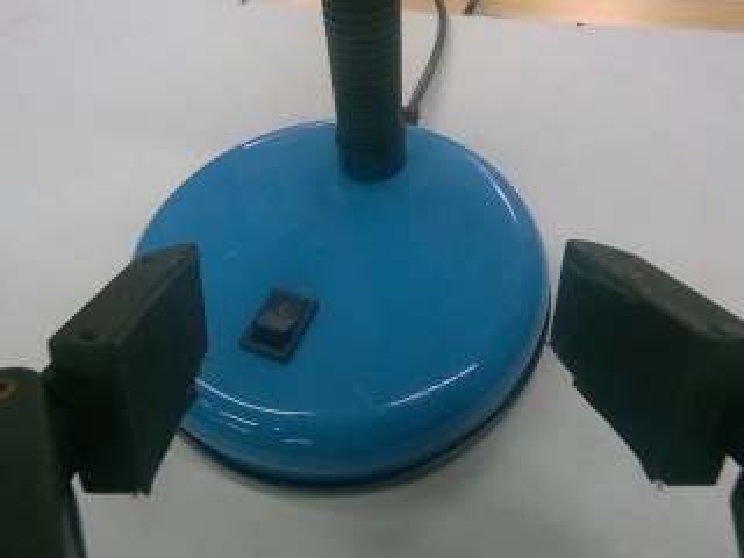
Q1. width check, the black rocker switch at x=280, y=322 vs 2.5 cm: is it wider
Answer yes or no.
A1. no

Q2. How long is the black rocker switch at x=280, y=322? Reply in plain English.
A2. The longest measurement of the black rocker switch at x=280, y=322 is around 2.1 cm.

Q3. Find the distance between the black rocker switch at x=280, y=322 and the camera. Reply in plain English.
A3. The image puts the black rocker switch at x=280, y=322 at a depth of 14.2 cm.

